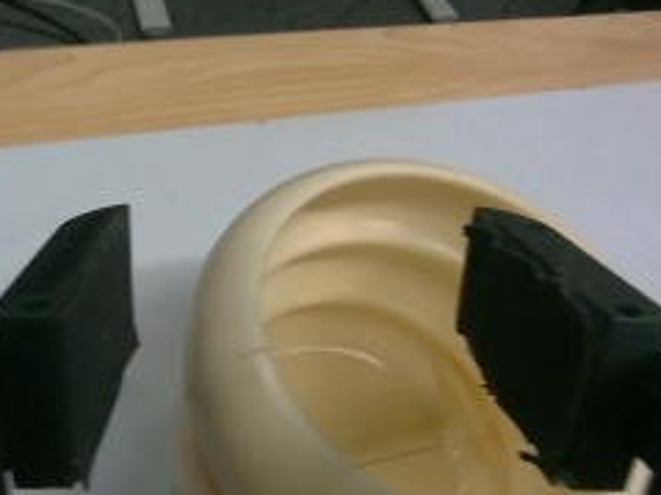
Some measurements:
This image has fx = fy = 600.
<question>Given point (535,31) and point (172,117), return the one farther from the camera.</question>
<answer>point (535,31)</answer>
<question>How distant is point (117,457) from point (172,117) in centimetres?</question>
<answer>18.7</answer>
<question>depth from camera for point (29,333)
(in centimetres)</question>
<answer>6.7</answer>
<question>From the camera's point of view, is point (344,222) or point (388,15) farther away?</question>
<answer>point (388,15)</answer>
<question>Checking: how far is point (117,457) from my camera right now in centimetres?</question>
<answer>18.5</answer>
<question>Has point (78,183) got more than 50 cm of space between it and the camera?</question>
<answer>No.</answer>
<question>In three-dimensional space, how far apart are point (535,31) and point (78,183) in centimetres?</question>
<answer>34.4</answer>
